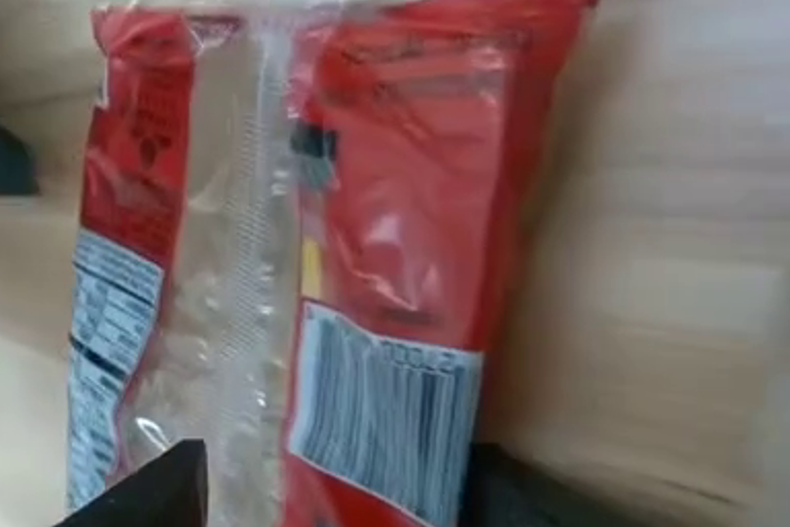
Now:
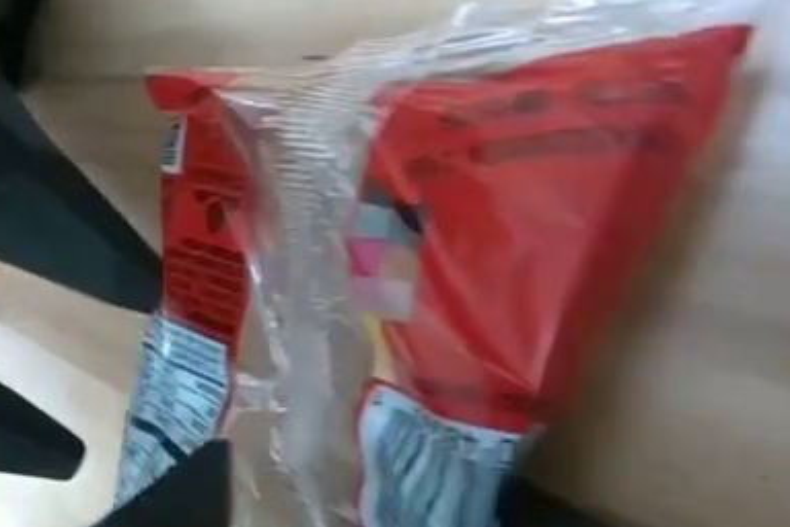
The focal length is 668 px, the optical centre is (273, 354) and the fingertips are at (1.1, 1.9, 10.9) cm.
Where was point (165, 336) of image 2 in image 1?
[93, 250]
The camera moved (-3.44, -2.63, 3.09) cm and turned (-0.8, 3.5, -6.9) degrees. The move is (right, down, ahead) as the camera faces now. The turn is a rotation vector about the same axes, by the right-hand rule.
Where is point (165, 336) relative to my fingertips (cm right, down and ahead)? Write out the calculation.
Match in image 1: (93, 250)
Lens distortion: small
With the camera's turn undone = (93, 250) rotated by (0.8, -3.5, 6.9) degrees = (63, 215)
Shift in y = 215 - 336 = -121 px
Pixels from centre = 215 - 354 = -139 px
Depth = (focal length * move down - pixels from centre * move ahead) / shift = (668 * (-2.63) - (-139) * 3.09) / (-121) = (-1756.84 - (-429.51)) / (-121) = -1327.33 / (-121) = 11.0 cm
Right of the camera = (x - centre x) * depth / focal length = (165 - 273) * 11.0 / 668 = -1.8 cm
Down from the camera = (y - centre y) * depth / focal length = (336 - 354) * 11.0 / 668 = -0.3 cm
Offset = (right, down, depth) - fingertips = (-1.8, -0.3, 11.0) - (1.1, 1.9, 10.9) = (-2.9, -2.2, 0.1) cm
Would closing now pinch that exact spot? no
